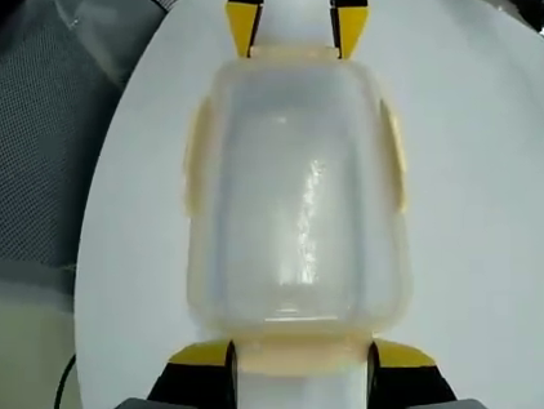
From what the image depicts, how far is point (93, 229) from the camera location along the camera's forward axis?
0.209 meters

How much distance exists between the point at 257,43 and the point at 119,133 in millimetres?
181

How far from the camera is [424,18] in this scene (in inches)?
12.70

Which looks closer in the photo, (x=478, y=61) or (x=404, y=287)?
(x=404, y=287)

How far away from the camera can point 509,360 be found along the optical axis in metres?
0.155

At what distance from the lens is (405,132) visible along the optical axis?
236 mm

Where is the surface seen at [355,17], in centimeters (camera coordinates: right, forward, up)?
(5.1, 14.3, 12.5)

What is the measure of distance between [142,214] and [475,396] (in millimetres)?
339

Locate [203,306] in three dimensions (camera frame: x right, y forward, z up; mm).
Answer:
(-51, 182, -72)

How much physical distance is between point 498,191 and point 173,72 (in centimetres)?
37.5

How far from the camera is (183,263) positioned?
0.650 feet

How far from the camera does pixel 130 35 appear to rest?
12.44 inches

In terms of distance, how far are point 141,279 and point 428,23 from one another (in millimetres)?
513

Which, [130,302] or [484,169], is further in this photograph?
[484,169]

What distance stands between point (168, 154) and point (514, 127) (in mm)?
420

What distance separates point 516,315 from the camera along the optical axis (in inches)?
6.70

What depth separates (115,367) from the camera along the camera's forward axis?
0.169 meters

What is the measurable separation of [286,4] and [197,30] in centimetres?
13.0

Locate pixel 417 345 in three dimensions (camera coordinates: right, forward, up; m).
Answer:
(0.112, 0.171, -0.109)

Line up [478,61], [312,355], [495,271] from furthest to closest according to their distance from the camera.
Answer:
[478,61] → [495,271] → [312,355]

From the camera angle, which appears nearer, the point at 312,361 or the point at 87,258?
the point at 312,361

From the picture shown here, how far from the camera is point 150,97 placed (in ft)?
0.840

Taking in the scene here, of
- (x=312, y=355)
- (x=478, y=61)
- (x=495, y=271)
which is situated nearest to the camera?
(x=312, y=355)
